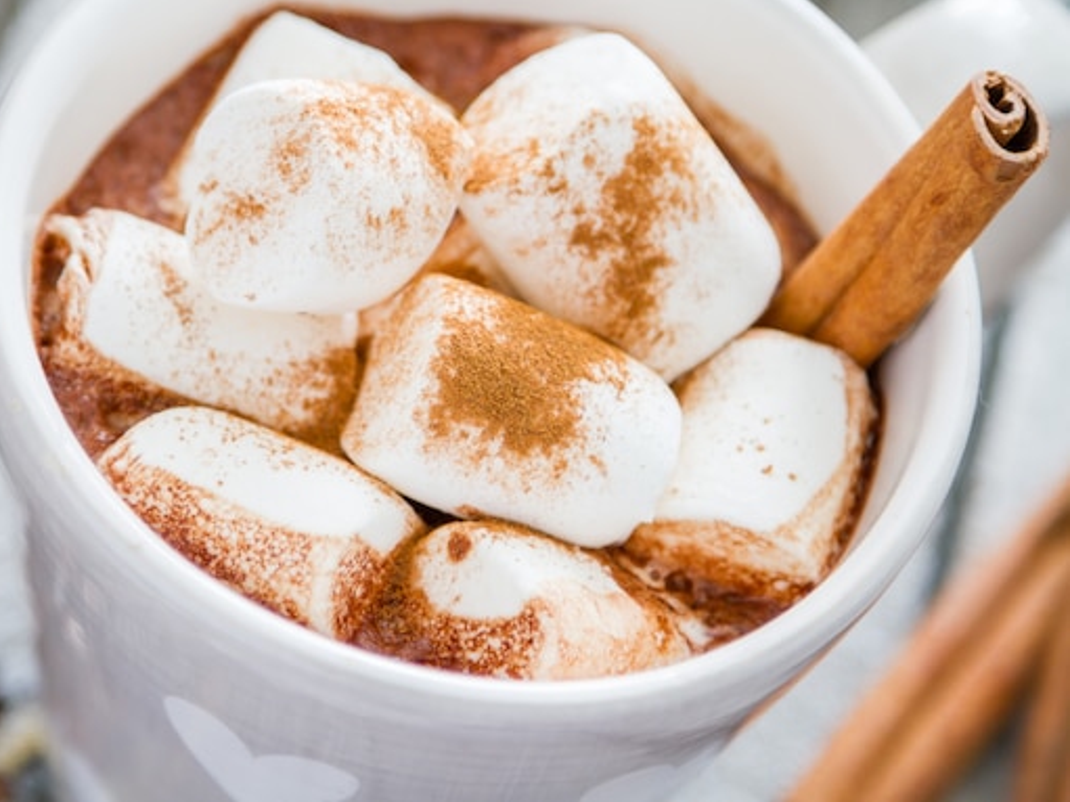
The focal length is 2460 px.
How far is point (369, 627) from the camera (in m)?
0.202
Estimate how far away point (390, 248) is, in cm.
20.3
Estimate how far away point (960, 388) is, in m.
0.209
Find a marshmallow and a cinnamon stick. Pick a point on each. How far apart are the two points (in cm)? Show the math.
Marshmallow: pixel (616, 206), depth ≈ 21.3 cm
Cinnamon stick: pixel (916, 223), depth ≈ 21.1 cm
Difference across the image ≈ 2.6 cm
Depth difference = 21.3 - 21.1 = 0.2 cm
Straight-line distance = √(difference across the image² + depth difference²) = √(2.6² + 0.2²) = 2.6 cm
